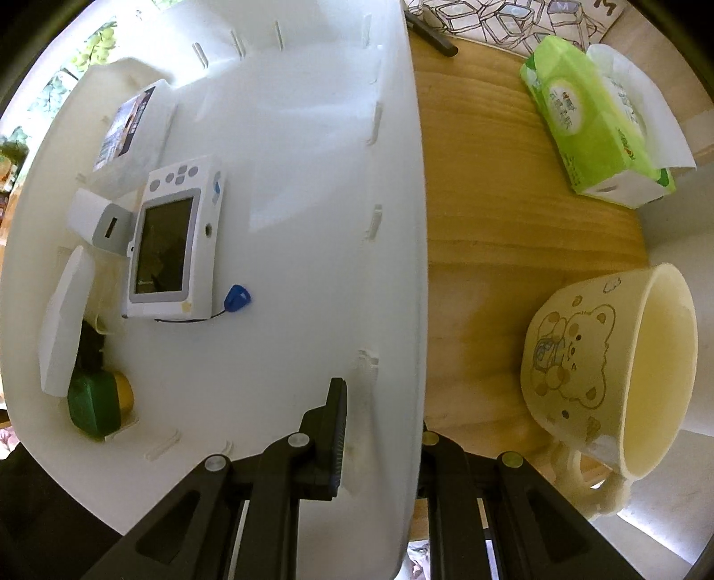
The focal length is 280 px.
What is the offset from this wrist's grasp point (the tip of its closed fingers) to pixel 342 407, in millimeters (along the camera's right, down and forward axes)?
(-8, 0, -28)

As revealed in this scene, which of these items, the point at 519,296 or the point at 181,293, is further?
the point at 519,296

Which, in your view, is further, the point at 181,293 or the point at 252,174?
the point at 252,174

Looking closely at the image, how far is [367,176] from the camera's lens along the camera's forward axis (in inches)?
7.85

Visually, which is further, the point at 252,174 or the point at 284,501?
the point at 252,174

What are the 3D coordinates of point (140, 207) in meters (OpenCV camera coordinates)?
(-0.177, -0.084, 0.159)

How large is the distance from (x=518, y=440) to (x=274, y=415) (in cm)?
20.5

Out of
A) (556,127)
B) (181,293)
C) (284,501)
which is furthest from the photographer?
(556,127)

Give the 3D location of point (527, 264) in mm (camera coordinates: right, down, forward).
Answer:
(141, -40, 201)

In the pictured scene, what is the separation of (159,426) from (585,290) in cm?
35.4

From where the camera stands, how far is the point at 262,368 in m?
0.192

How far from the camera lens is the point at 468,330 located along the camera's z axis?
0.198 metres

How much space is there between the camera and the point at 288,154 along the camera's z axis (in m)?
0.199

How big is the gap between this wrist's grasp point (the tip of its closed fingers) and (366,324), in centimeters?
7.2

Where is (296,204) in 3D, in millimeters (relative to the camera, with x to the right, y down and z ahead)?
(-48, -83, 197)

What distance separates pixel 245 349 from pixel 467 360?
166mm

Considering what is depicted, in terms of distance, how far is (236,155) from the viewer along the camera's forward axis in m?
0.198

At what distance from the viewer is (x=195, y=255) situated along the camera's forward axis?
0.524ft

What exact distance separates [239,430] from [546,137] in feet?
1.356

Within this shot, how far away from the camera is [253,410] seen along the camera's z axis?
19.0 cm

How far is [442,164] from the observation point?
20.3 centimetres

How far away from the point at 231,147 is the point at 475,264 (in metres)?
0.233

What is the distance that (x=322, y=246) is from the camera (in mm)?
196

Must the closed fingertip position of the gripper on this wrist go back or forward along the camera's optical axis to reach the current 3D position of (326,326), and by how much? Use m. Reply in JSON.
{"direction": "forward", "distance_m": 0.065}

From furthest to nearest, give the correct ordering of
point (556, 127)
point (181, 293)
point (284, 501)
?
point (556, 127) → point (181, 293) → point (284, 501)

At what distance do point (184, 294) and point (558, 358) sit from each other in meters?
0.244

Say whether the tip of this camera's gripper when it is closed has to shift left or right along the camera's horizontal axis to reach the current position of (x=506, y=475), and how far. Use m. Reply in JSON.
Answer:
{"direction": "right", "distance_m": 0.039}
